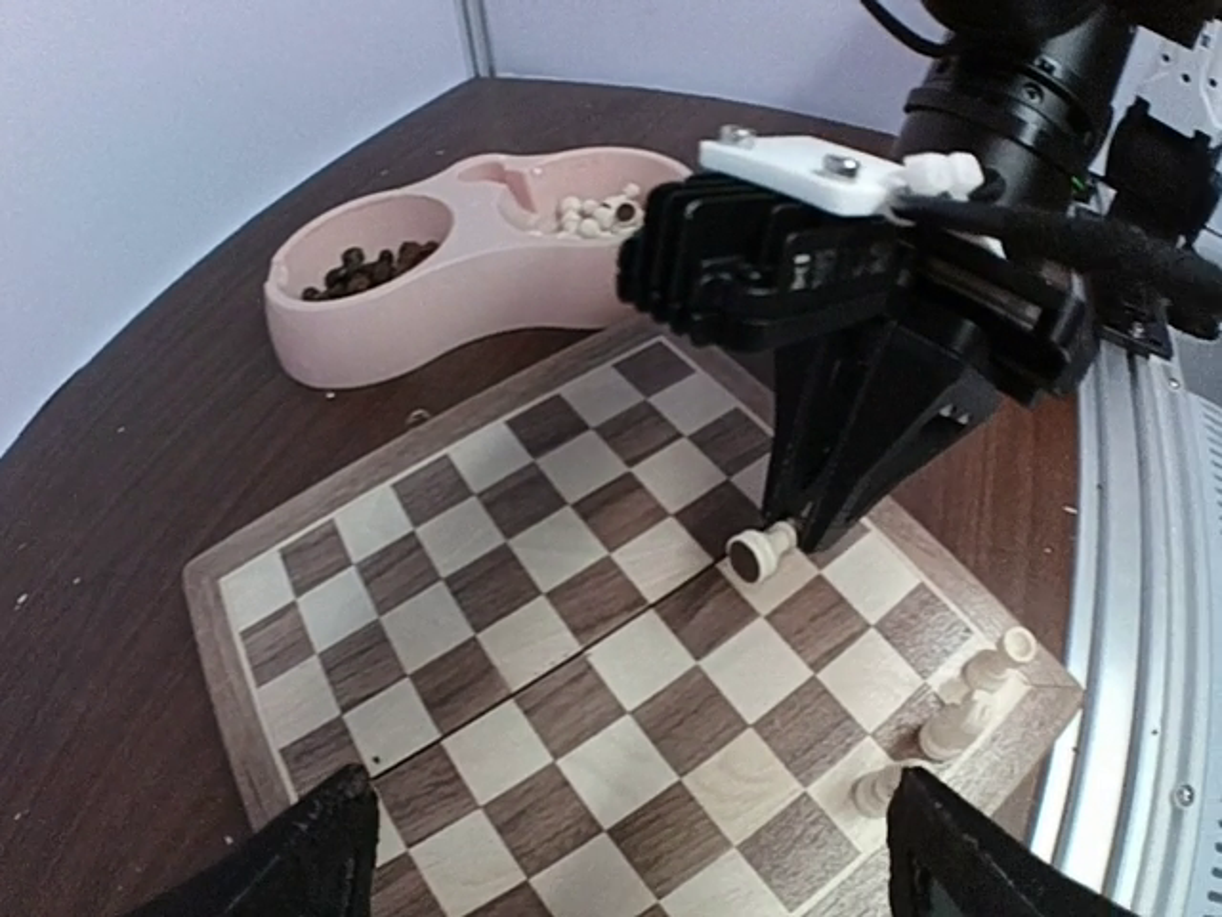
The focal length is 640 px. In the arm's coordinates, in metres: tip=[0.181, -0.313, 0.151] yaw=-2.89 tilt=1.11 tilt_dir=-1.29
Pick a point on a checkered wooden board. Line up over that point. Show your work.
Checkered wooden board: pixel (600, 726)
Going straight down, the gripper lands at: (655, 867)
Error right in the picture: about -0.018 m
Error up in the picture: about 0.049 m
Picture right, in the arm's axes = (cos(yaw), sin(yaw)) = (cos(-2.89), sin(-2.89)) = (-0.969, -0.249)
Picture up, in the arm's axes = (-sin(yaw), cos(yaw)) = (0.249, -0.969)
Move = error right * picture right + error up * picture up = -0.018 * (-0.969, -0.249) + 0.049 * (0.249, -0.969) = (0.030, -0.043) m
New position = tip + move = (0.181, -0.313) + (0.030, -0.043) = (0.211, -0.356) m
Length of the move = sqrt(0.030^2 + (-0.043)^2) = 0.052 m
Lined up to begin with (within 0.02 m)? 0.052 >= 0.02, so no
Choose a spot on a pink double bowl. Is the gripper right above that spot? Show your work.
Pink double bowl: pixel (503, 272)
Going straight down, the gripper lands at: (655, 867)
Error right in the picture: about -0.081 m
Error up in the picture: about 0.294 m
Picture right, in the arm's axes = (cos(yaw), sin(yaw)) = (cos(-2.89), sin(-2.89)) = (-0.969, -0.249)
Picture up, in the arm's axes = (-sin(yaw), cos(yaw)) = (0.249, -0.969)
Move = error right * picture right + error up * picture up = -0.081 * (-0.969, -0.249) + 0.294 * (0.249, -0.969) = (0.152, -0.265) m
New position = tip + move = (0.181, -0.313) + (0.152, -0.265) = (0.333, -0.578) m
Length of the move = sqrt(0.152^2 + (-0.265)^2) = 0.305 m
Lined up (within 0.02 m)? 0.305 >= 0.02, so no
